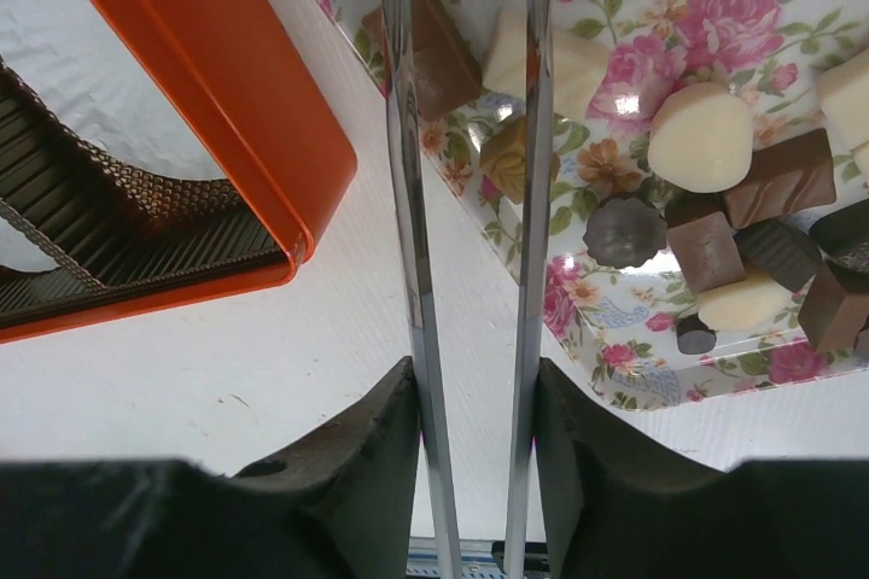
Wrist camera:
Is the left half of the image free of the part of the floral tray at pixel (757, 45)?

Yes.

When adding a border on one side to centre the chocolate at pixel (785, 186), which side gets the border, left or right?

Right.

